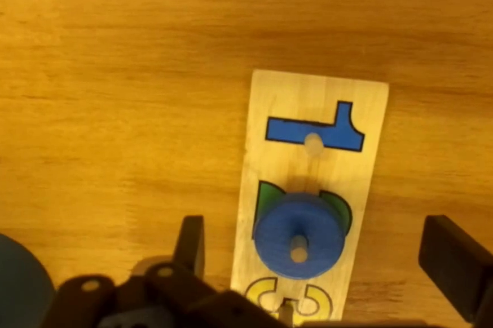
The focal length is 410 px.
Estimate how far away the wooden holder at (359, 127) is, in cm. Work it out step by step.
Real size ≈ 5.6 cm
Edges: (240, 191), (365, 205)
Size in pixels = √((365 - 240)² + (205 - 191)²) = 126 px
Depth = focal length × real size / size in pixels = 410 × 5.6 / 126 = 18.2 cm
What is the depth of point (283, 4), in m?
0.163
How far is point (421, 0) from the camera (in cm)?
15.8
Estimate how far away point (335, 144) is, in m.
0.174
